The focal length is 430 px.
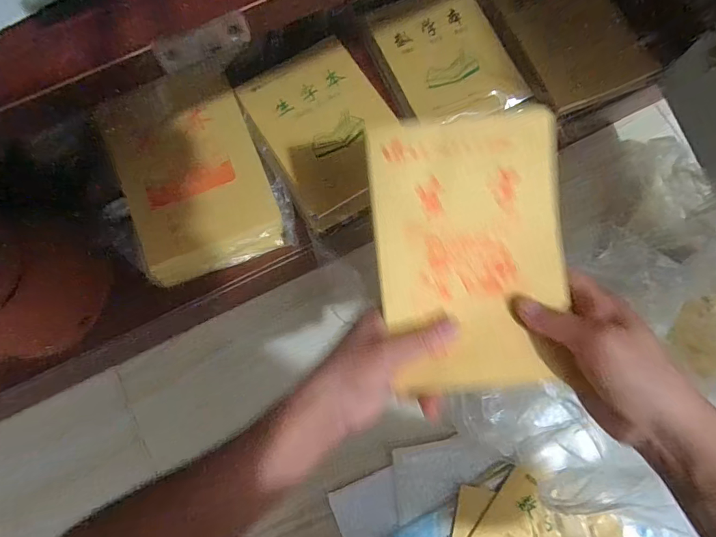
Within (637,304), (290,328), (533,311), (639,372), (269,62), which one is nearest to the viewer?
(639,372)

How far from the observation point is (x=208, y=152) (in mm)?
426

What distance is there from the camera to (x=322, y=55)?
1.550 feet

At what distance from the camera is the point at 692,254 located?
408mm

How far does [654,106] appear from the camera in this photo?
1.931 ft

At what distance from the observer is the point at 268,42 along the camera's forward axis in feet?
1.485

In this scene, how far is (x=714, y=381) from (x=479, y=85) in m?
0.411

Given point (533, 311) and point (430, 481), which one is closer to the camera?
point (533, 311)

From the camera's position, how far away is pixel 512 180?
299 millimetres

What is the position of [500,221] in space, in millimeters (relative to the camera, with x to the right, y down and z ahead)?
(102, -33, 305)

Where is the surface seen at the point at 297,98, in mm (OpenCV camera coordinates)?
(-65, -184, 462)

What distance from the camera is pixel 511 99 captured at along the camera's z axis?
462 mm

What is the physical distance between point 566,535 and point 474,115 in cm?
46.5

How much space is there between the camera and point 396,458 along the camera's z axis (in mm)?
494

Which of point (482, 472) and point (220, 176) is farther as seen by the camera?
point (482, 472)

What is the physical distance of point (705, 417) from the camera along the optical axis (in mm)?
236

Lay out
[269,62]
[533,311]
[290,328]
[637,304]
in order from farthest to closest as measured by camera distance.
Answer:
[290,328] > [269,62] > [637,304] > [533,311]

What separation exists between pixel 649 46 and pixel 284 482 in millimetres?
583

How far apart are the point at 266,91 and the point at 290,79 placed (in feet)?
0.101

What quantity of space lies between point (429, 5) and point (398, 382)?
44.4cm

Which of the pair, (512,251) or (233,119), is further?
(233,119)

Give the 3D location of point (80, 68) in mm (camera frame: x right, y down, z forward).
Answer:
(-236, -170, 362)

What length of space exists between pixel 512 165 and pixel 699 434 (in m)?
0.191
